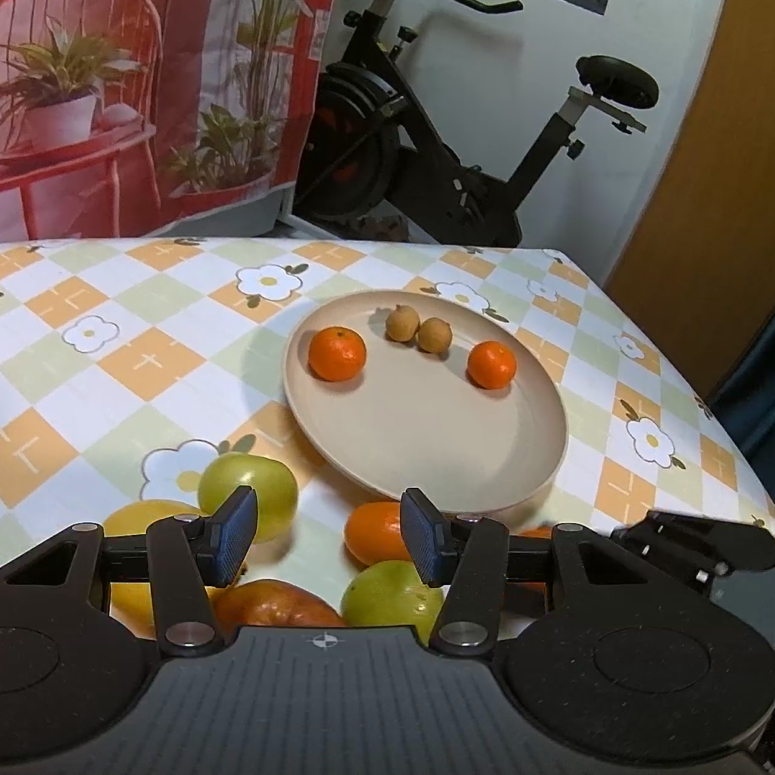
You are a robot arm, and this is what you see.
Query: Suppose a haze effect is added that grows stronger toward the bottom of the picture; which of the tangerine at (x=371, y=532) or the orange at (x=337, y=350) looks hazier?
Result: the tangerine
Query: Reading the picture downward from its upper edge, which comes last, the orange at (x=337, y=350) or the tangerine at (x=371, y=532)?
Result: the tangerine
